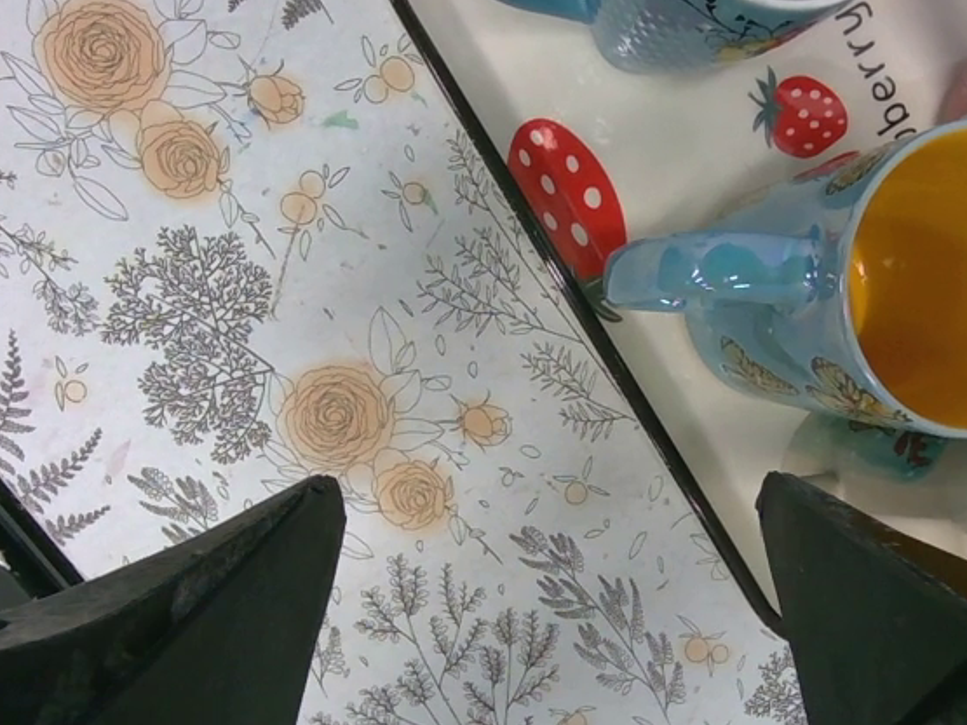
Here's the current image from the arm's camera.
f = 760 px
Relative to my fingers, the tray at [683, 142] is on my right.
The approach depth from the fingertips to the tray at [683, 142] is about 0.186 m.
